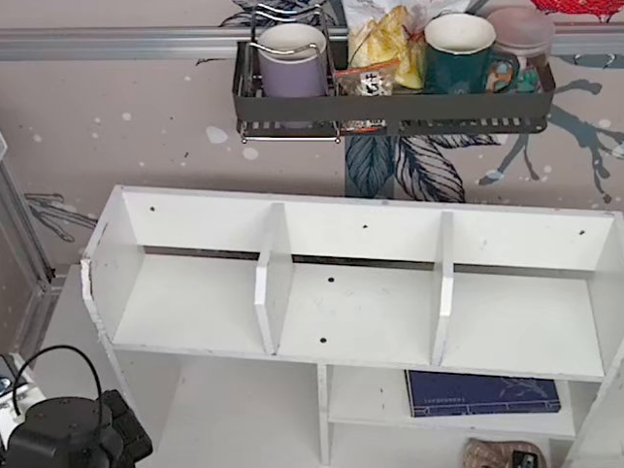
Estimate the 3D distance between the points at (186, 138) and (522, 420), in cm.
66.2
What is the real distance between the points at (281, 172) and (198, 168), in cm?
13.4
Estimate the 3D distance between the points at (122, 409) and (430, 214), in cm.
39.7
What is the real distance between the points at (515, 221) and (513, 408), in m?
0.23
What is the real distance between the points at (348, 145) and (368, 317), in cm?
40.1
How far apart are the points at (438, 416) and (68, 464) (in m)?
0.49
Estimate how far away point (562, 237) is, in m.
0.81
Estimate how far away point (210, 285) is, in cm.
87.5
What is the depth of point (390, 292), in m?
0.86
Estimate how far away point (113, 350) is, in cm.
82.1
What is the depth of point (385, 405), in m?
0.90
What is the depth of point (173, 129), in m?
1.09
